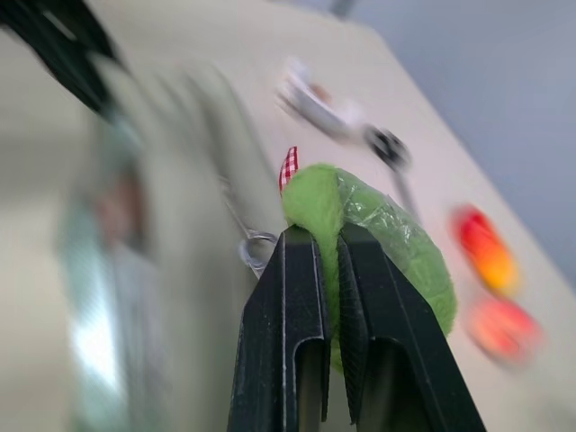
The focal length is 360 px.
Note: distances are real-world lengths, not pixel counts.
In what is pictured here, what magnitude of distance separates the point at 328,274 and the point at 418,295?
2.0cm

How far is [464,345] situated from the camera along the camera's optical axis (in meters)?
0.356

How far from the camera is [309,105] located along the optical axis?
0.480 m

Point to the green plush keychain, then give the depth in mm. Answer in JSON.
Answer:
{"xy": [396, 238], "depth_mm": 105}

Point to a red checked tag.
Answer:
(288,167)

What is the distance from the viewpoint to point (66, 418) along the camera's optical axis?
0.679 feet

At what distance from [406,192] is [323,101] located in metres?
0.187

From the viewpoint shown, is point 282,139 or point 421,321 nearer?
point 421,321

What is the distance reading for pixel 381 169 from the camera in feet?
1.634

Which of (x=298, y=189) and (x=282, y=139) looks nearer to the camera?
(x=298, y=189)

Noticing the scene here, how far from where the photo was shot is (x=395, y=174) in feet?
1.659

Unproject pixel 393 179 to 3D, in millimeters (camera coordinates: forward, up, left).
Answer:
(496, 50, -154)

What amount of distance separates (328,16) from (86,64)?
74.3 centimetres

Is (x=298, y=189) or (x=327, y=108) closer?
(x=298, y=189)

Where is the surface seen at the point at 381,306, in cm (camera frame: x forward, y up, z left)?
(6.4, -1.6, -1.8)

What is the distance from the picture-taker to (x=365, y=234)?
0.270 feet

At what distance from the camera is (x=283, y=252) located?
0.246ft

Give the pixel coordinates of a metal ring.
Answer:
[256,249]

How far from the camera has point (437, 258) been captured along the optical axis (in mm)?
106
